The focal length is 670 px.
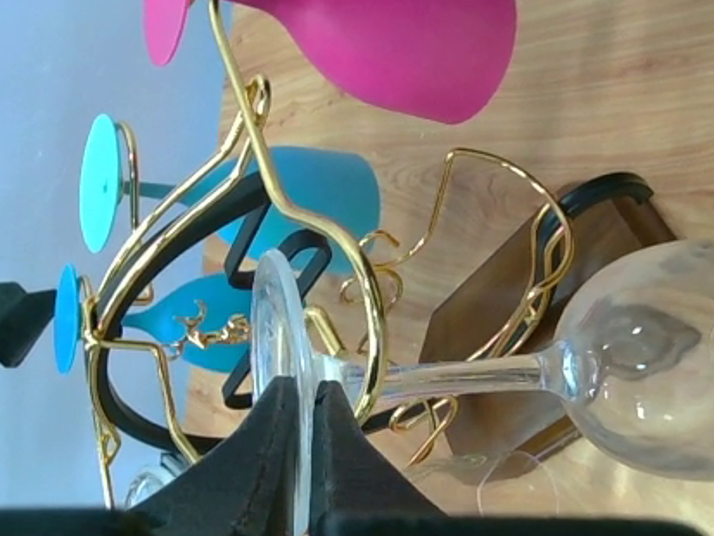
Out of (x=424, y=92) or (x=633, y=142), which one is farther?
(x=633, y=142)

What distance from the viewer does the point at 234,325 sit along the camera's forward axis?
364 millimetres

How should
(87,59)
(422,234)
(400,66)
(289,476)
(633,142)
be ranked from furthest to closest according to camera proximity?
(87,59)
(422,234)
(633,142)
(400,66)
(289,476)

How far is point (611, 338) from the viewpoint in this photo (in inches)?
7.14

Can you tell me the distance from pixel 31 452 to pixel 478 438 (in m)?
0.67

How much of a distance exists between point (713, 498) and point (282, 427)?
0.33m

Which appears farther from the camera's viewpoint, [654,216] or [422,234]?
[422,234]

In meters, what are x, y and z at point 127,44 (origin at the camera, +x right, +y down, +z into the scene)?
(-0.305, -0.295, 0.896)

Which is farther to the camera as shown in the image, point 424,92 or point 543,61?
point 543,61

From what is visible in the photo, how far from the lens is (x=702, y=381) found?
0.17 meters

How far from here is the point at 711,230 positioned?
373 mm

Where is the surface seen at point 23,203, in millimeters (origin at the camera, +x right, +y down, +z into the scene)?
(-421, -82, 839)

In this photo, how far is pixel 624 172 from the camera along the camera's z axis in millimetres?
419

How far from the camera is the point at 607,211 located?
411mm

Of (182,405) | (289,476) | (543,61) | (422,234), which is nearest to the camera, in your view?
(289,476)

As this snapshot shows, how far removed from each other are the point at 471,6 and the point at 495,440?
277 mm

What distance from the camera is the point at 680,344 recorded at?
0.574 ft

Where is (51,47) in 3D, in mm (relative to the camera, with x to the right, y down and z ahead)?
(-383, -275, 841)

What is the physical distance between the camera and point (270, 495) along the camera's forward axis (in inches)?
3.24

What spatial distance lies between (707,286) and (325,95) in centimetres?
56.3

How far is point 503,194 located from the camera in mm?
497

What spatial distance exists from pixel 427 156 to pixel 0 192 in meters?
0.56

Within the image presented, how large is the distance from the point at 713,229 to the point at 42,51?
0.79 m
